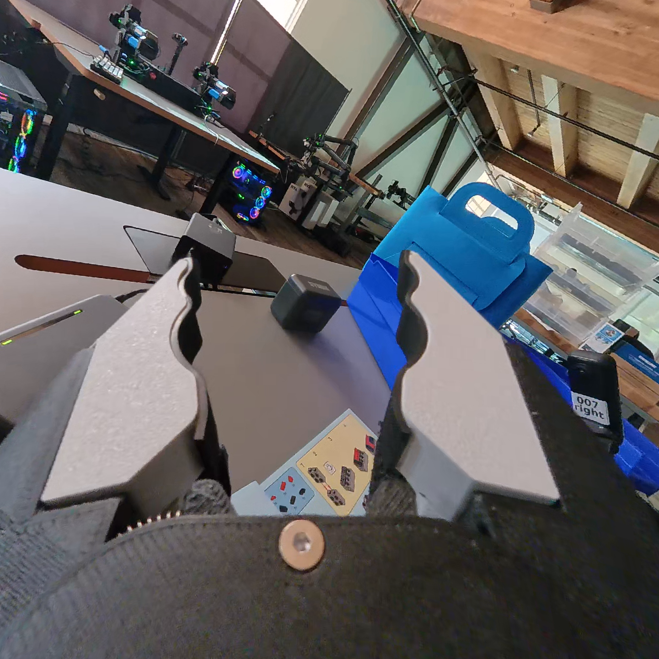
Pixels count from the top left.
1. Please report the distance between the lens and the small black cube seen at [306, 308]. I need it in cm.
~45.0 cm
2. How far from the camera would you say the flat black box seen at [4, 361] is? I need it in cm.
~18.3 cm
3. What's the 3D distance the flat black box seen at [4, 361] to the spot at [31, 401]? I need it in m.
~0.030 m
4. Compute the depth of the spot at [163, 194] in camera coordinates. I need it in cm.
~284.0 cm
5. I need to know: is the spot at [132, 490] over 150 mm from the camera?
No
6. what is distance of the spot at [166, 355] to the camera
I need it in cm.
~8.5 cm
